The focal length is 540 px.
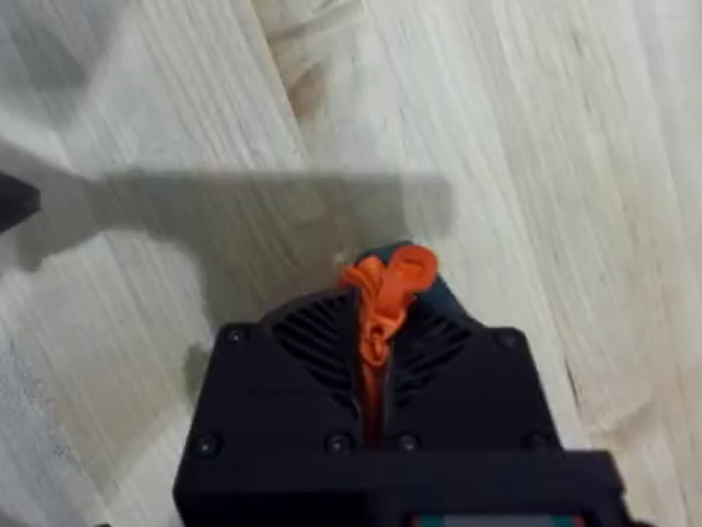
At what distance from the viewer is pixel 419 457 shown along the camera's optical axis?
116mm

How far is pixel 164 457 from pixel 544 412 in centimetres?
17.4

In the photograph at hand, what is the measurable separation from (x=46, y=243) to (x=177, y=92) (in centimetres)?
8.0

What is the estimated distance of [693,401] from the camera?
0.31 metres

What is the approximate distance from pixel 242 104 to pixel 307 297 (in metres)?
0.10

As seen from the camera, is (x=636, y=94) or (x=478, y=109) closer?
(x=478, y=109)

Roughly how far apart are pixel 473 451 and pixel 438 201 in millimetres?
154

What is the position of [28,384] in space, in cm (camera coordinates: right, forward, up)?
(-13.1, 22.3, -4.9)

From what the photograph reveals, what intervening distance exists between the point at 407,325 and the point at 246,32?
0.461 feet

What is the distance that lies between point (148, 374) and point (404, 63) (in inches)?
6.98

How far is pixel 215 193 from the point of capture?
0.23m

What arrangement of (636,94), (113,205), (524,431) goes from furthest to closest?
1. (636,94)
2. (113,205)
3. (524,431)

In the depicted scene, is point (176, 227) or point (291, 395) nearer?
point (291, 395)

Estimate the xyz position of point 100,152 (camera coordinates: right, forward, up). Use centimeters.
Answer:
(-10.0, 21.7, 4.4)

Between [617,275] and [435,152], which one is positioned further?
[617,275]

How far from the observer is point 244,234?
23.4 cm

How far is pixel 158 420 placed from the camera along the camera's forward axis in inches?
9.31

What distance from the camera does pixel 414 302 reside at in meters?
0.18

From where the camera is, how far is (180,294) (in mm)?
232

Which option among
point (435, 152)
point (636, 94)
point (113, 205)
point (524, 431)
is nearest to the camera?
point (524, 431)

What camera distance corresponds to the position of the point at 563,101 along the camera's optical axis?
263 mm

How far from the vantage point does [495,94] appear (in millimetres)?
253

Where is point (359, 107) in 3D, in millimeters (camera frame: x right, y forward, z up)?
(4, 239, 70)
